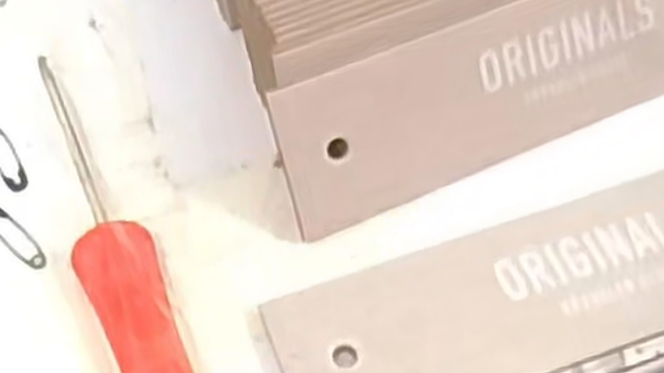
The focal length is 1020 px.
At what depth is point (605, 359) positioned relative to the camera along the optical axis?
0.195 meters

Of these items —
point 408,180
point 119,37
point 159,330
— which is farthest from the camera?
point 119,37

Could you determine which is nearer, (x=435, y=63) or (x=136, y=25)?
(x=435, y=63)

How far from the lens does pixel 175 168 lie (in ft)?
0.710

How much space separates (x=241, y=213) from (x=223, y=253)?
0.010 metres

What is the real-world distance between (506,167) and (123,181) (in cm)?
8.1

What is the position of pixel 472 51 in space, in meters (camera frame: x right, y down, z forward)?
(0.029, -0.028, 0.209)

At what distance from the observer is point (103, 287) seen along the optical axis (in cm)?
19.4

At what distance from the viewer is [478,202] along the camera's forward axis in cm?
21.2

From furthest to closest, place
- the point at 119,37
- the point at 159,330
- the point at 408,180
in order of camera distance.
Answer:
the point at 119,37, the point at 408,180, the point at 159,330

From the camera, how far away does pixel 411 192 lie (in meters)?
0.211

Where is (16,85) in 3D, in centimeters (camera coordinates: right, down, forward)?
(-7.1, -2.3, 22.6)

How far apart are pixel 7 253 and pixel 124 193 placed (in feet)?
0.088

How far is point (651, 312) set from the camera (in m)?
0.199

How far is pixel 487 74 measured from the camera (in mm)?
212

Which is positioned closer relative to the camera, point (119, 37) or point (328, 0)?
point (328, 0)

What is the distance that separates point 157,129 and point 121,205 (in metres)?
0.021

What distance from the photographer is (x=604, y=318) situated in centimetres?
19.7

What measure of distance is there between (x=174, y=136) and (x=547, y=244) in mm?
82

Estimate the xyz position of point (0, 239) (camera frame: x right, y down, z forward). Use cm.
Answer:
(-6.8, 1.1, 20.4)

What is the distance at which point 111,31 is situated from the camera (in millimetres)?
237
